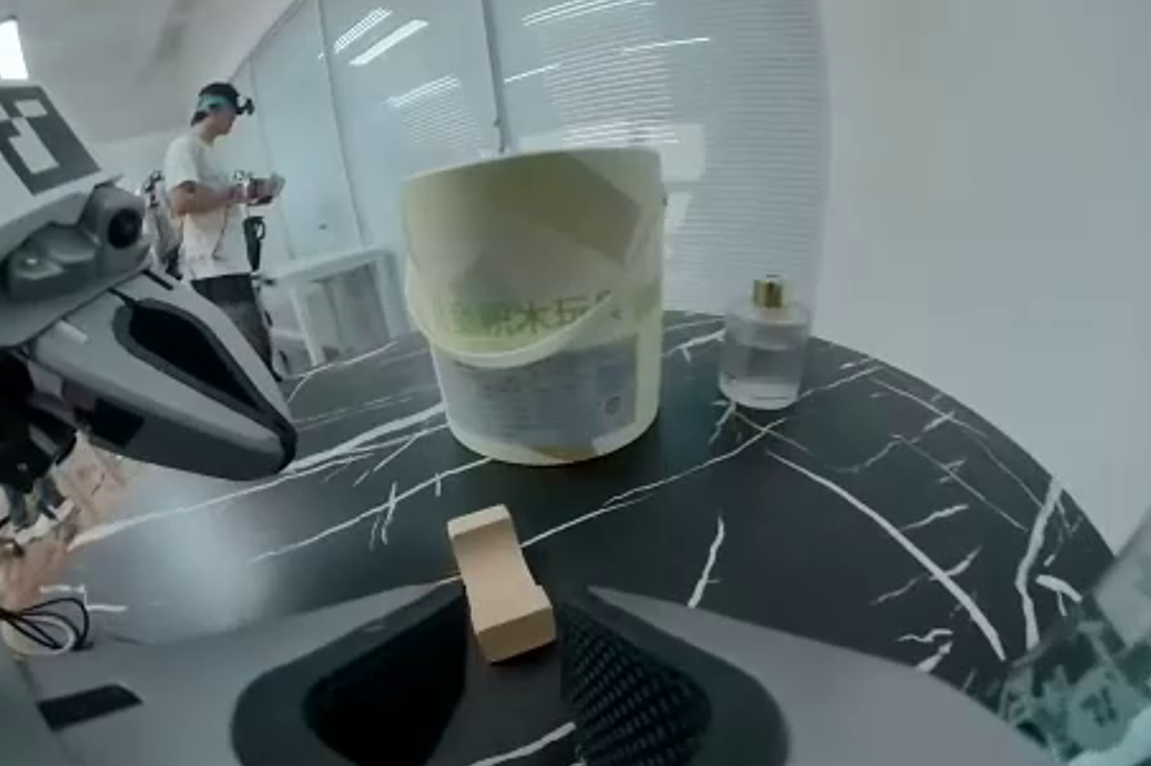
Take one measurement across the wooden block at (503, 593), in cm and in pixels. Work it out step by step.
Physical span ≈ 6.6 cm
Edge pixels: (476, 513), (524, 656)
Apparent span = √((524 - 476)² + (656 - 513)²) = 151 px
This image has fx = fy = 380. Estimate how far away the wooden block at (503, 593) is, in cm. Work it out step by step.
Distance = focal length · physical span / apparent span = 380 · 6.6 / 151 = 16.6 cm
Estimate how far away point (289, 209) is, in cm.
236.4
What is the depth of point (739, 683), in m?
0.054
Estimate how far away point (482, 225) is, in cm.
18.3
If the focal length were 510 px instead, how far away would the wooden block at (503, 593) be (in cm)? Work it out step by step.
Distance = focal length · physical span / apparent span = 510 · 6.6 / 151 = 22.3 cm
